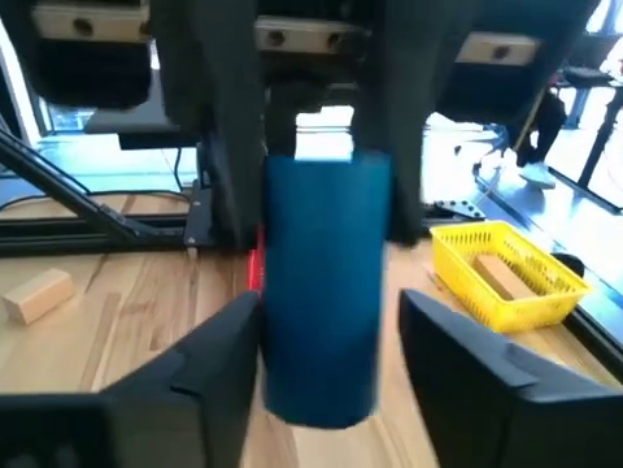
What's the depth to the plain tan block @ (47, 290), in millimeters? 450 millimeters
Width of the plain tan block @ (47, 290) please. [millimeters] 39 millimeters
